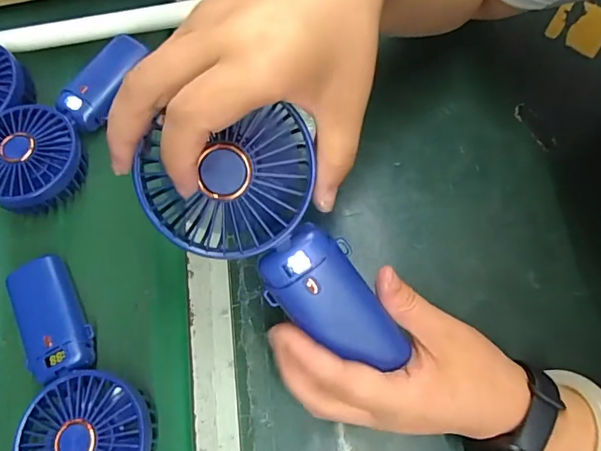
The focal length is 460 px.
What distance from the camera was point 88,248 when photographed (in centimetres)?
37.0

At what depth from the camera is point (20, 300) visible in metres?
0.338

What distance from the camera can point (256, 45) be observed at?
185mm

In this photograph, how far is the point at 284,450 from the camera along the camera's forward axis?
0.313m

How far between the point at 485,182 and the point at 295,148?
209mm

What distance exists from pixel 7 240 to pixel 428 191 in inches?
13.65

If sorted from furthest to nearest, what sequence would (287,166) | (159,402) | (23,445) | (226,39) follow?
(159,402)
(23,445)
(287,166)
(226,39)

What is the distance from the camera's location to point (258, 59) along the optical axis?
0.183 metres

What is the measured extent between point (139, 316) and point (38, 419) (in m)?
0.098

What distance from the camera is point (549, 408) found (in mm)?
259

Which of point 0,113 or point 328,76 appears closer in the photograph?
point 328,76

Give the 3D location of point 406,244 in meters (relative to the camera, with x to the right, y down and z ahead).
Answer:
(0.080, 0.014, 0.359)

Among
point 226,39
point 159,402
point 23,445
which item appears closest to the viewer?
point 226,39

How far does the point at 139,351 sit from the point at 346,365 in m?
0.189

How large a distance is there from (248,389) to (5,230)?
24.4 cm

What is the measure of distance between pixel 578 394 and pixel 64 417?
1.045 feet

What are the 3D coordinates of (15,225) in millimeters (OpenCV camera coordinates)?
(-239, 0, 374)

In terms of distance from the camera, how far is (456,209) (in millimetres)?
366

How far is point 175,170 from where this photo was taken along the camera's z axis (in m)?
0.190

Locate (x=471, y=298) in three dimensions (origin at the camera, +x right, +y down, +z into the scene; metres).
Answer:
(0.123, 0.053, 0.346)

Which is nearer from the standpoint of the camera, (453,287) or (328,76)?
(328,76)

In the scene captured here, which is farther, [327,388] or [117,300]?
[117,300]

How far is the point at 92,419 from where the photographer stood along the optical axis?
11.57 inches
